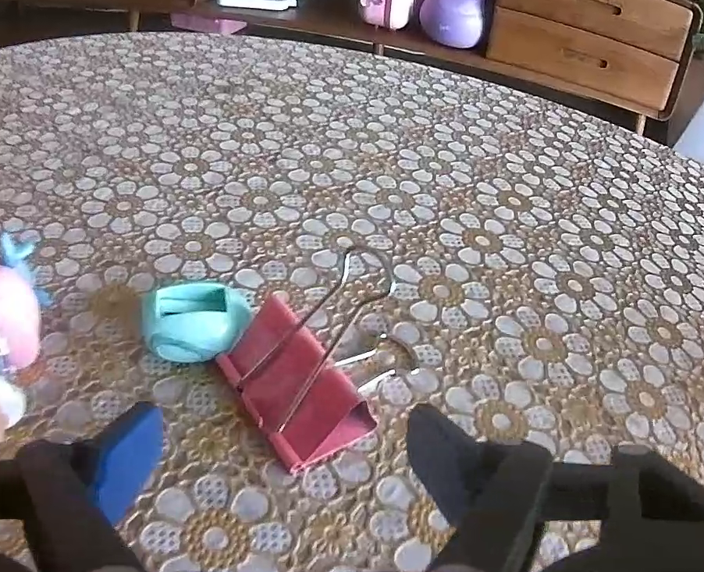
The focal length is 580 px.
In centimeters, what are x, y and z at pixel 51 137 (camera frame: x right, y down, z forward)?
(-17.6, -8.8, 30.4)

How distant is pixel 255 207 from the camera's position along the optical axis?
0.890ft

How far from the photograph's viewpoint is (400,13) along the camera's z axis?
1.406 metres

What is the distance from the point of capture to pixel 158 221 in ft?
0.837

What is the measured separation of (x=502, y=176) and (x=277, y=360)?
7.66 inches

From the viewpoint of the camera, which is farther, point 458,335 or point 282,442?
point 458,335

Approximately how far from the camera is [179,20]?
1.754 meters

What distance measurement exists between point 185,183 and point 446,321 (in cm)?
14.6

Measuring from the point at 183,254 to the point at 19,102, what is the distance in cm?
21.4

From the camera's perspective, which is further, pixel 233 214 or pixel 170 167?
pixel 170 167

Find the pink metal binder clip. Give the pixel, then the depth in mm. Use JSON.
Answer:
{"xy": [301, 390], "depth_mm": 171}

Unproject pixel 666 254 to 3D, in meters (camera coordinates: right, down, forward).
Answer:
(0.172, -0.016, 0.284)

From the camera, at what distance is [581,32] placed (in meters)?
1.263

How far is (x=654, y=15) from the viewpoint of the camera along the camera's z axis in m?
1.170

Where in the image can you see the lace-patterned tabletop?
(457,183)

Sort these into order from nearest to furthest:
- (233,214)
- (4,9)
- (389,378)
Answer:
(389,378), (233,214), (4,9)

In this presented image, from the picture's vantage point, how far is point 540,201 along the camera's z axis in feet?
0.997

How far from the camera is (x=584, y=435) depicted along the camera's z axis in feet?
0.636

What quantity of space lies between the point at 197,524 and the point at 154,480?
2.0 centimetres
